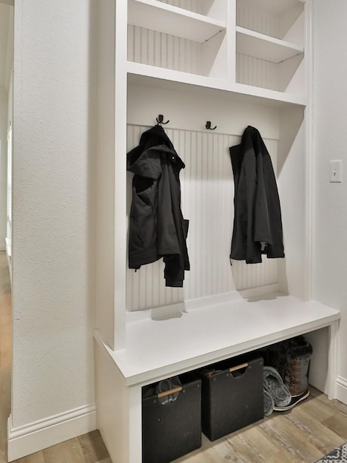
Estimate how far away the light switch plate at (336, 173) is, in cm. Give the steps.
Endpoints: (336, 160), (336, 183)
Actual size ≈ 13.8 cm
Size in pixels = 183 - 160 = 23 px
Focal length ≈ 370 px
Distance from the camera = focal length * actual size / size in pixels = 370 * 13.8 / 23 = 222.0 cm
